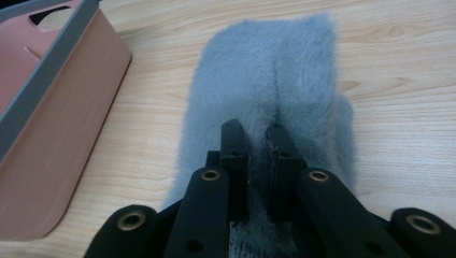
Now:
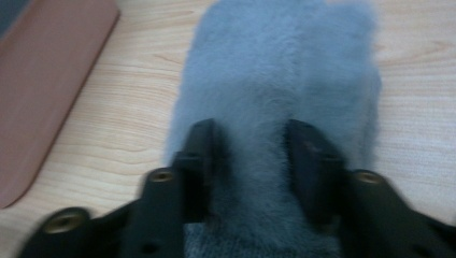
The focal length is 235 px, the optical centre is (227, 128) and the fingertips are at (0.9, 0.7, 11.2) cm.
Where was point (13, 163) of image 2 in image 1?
[51, 196]
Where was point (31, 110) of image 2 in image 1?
[65, 148]
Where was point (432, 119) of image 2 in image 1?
[401, 141]
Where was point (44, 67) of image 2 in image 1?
[75, 110]
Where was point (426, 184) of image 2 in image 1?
[400, 193]
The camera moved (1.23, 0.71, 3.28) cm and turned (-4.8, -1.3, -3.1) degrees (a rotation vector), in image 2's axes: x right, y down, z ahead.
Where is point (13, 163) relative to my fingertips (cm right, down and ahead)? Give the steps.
Match in image 1: (51, 196)
Lens distortion: small
Corrected for the turn = (51, 196) rotated by (4.8, 1.3, 3.1) degrees = (60, 165)
Parallax in x = 60 - 13 = 47 px
Pixels from centre = 60 - 227 = -167 px
Depth = (focal length * move right - pixels from centre * move ahead) / parallax = (235 * 1.23 - (-167) * 3.28) / 47 = (289.05 - (-547.76)) / 47 = 836.81 / 47 = 17.8 cm
Right of the camera ~ -16.4 cm
Down from the camera ~ 2.7 cm
Offset = (right, down, depth) - fingertips = (-16.4, 2.7, 17.8) - (0.9, 0.7, 11.2) = (-17.3, 2.0, 6.6) cm
Would closing now pinch that exact spot? no
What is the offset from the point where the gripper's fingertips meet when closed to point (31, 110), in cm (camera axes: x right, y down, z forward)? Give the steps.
Match in image 1: (65, 148)
Lens distortion: small
Corrected for the turn = (65, 148) rotated by (4.8, 1.3, 3.1) degrees = (73, 120)
Parallax in x = 73 - 31 = 42 px
Pixels from centre = 73 - 227 = -154 px
Depth = (focal length * move right - pixels from centre * move ahead) / parallax = (235 * 1.23 - (-154) * 3.28) / 42 = (289.05 - (-505.12)) / 42 = 794.17 / 42 = 18.9 cm
Right of the camera ~ -16.0 cm
Down from the camera ~ -1.5 cm
Offset = (right, down, depth) - fingertips = (-16.0, -1.5, 18.9) - (0.9, 0.7, 11.2) = (-16.9, -2.2, 7.7) cm
Would closing now pinch that exact spot? no
